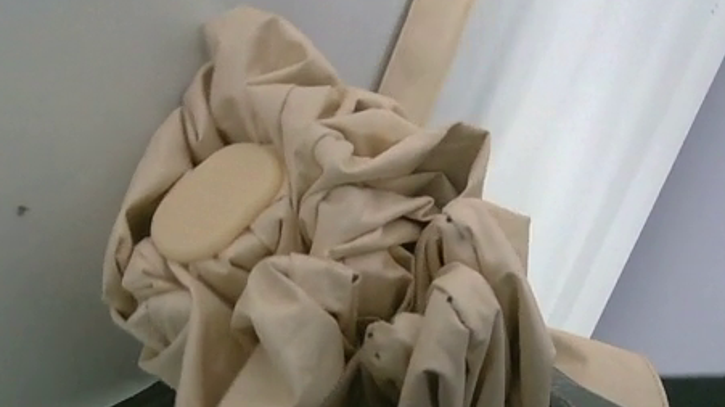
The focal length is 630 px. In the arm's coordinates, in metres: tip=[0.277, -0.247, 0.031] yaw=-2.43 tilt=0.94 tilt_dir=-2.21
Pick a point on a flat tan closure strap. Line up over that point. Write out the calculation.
Flat tan closure strap: pixel (436, 0)
Spot straight below the gripper: (281, 297)
Error right in the image ≈ 0.065 m
Error up in the image ≈ 0.057 m
Image right, in the arm's axes = (cos(yaw), sin(yaw)) = (cos(-2.43), sin(-2.43)) = (-0.757, -0.653)
Image up, in the arm's axes = (-sin(yaw), cos(yaw)) = (0.653, -0.757)
Move = error right · image right + error up · image up = 0.065 · (-0.757, -0.653) + 0.057 · (0.653, -0.757) = (-0.012, -0.086) m
Goal = tip + move = (0.277, -0.247) + (-0.012, -0.086) = (0.265, -0.333) m
Distance to move = √((-0.012)² + (-0.086)²) = 0.087 m
Lined up to begin with (within 0.02 m)? 0.087 ≥ 0.02, so no
